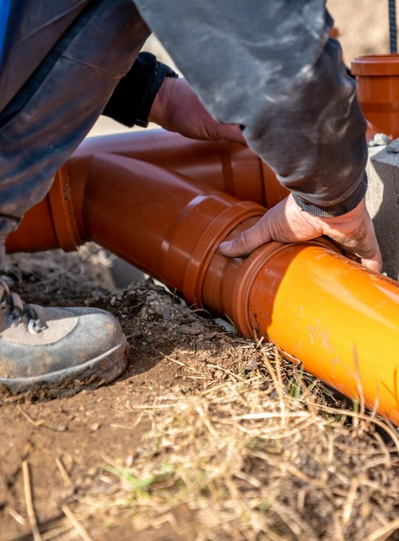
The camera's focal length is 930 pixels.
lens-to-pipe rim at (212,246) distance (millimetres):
987
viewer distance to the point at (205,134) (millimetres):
1061
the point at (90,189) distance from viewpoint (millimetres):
1070
